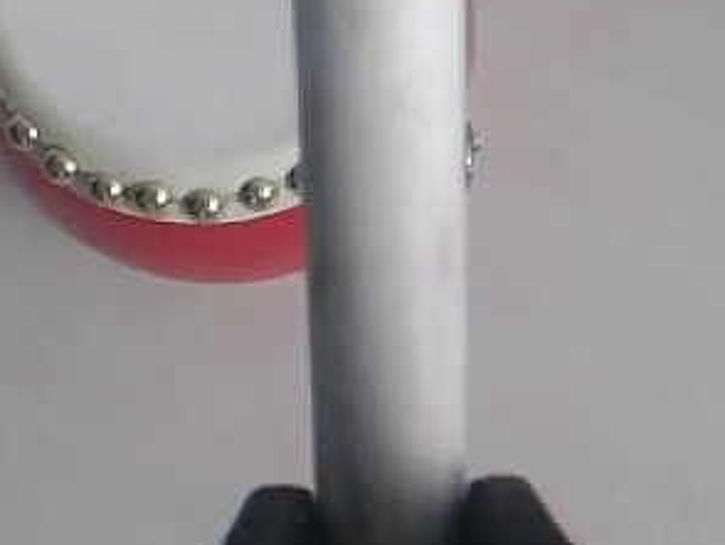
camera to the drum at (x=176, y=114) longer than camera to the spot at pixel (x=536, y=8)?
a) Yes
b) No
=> b) No
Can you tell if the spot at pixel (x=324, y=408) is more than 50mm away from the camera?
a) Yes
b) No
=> a) Yes
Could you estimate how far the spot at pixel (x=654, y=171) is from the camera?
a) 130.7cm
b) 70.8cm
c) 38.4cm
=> c) 38.4cm
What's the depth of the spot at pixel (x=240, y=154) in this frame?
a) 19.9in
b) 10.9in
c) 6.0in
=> b) 10.9in
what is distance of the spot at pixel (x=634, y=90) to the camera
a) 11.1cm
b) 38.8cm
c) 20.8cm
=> b) 38.8cm
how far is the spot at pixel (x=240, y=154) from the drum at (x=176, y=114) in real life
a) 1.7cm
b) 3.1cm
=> a) 1.7cm
